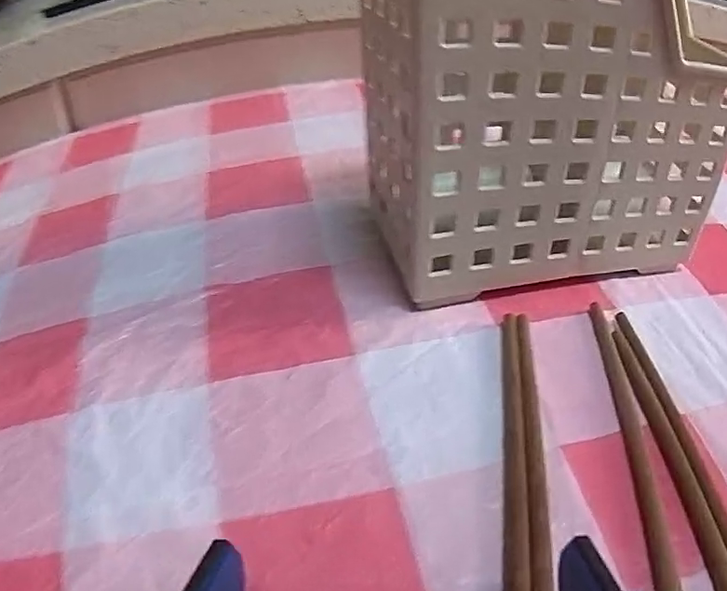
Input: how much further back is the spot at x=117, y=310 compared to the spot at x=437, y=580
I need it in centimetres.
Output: 9.7 centimetres
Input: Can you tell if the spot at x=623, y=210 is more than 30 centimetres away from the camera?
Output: No
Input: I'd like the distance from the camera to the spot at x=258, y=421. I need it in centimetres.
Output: 19.3 centimetres
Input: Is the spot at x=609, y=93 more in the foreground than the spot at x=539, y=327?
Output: Yes
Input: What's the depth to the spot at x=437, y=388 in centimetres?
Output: 20.1 centimetres
